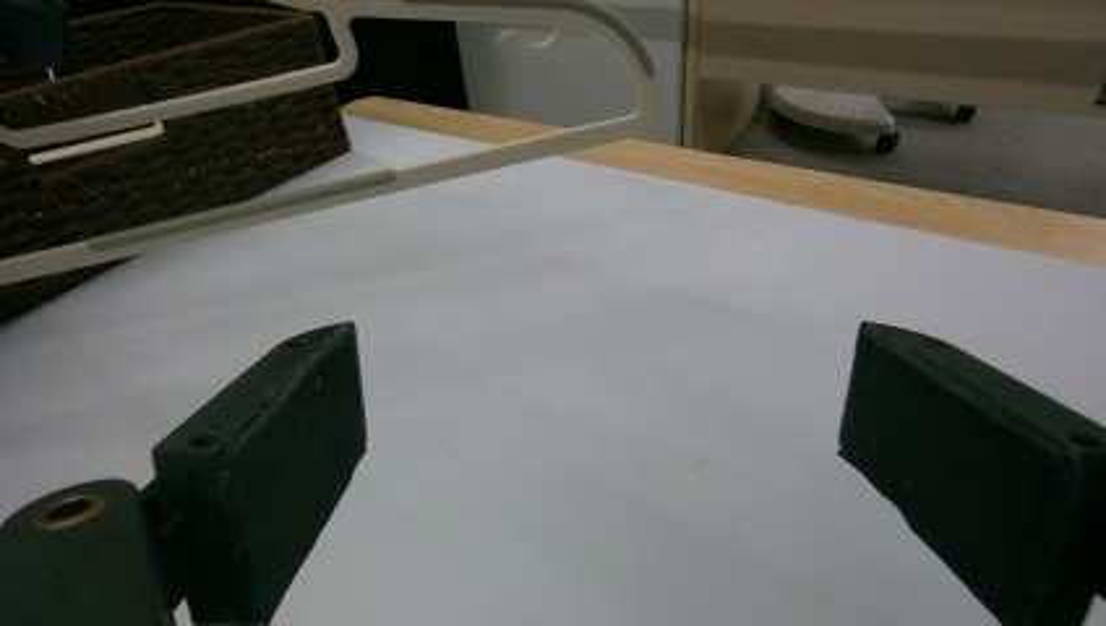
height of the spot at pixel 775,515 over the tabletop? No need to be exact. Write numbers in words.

Zero centimetres.

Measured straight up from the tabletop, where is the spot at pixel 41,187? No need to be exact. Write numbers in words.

Seven centimetres.

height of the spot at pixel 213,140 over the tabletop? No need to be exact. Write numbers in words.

Six centimetres.

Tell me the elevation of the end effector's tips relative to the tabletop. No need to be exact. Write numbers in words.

Thirteen centimetres.

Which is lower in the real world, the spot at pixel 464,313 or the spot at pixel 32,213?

The spot at pixel 464,313.

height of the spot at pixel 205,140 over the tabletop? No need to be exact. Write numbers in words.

Six centimetres.

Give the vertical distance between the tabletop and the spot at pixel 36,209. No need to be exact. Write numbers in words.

Six centimetres.

